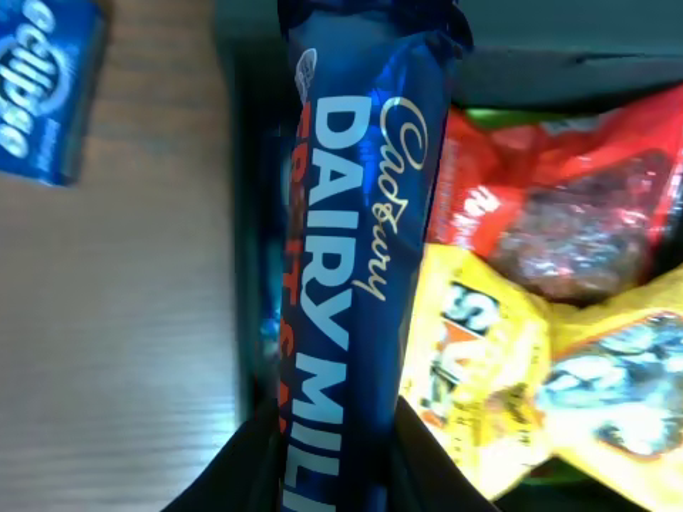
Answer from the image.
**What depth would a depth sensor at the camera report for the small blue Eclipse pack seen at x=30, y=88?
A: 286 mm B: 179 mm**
B

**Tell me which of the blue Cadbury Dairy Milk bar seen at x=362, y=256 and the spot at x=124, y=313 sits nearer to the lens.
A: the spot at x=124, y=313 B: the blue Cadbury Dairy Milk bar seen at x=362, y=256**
B

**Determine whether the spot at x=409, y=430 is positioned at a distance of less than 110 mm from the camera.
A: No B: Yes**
B

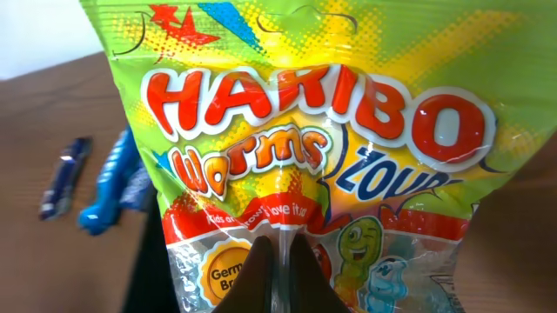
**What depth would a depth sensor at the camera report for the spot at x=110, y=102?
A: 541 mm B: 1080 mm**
A

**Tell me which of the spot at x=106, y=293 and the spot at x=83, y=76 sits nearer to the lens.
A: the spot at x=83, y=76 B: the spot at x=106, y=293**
B

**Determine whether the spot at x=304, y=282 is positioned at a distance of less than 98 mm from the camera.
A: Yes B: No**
A

